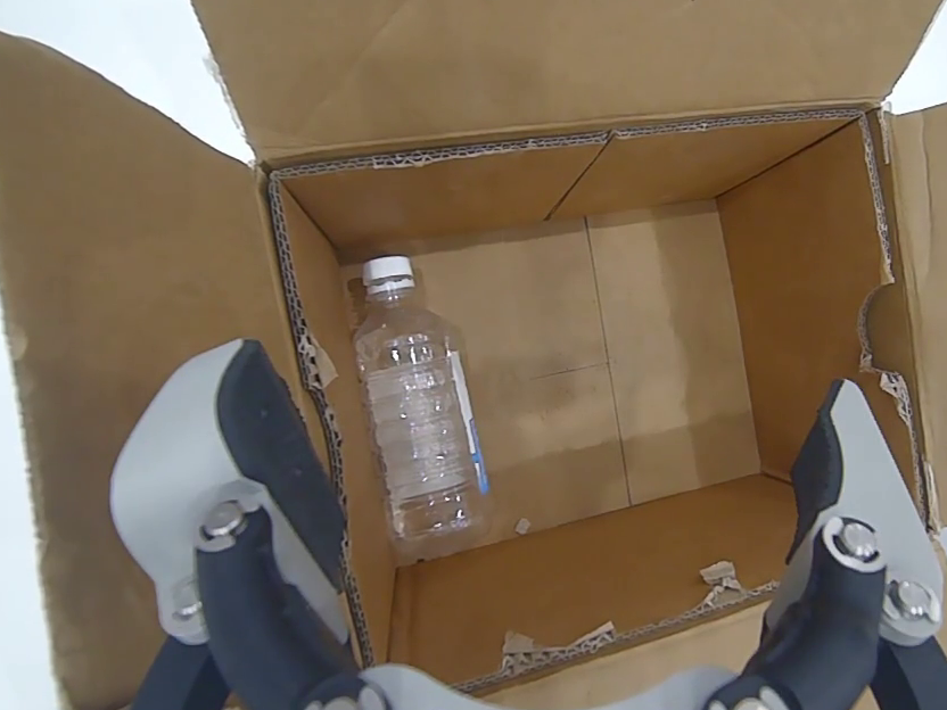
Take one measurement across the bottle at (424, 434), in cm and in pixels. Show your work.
Actual span ≈ 18.3 cm
Edge pixels: (390, 258), (448, 554)
Span in the image = √((448 - 390)² + (554 - 258)²) = 302 px
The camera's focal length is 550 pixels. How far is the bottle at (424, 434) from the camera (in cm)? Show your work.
Depth = focal length · actual span / span in the image = 550 · 18.3 / 302 = 33.3 cm
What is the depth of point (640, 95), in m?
0.234
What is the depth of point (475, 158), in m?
0.239
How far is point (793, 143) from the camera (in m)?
0.309
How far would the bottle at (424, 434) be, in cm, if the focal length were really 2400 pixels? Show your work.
Depth = focal length · actual span / span in the image = 2400 · 18.3 / 302 = 145.4 cm
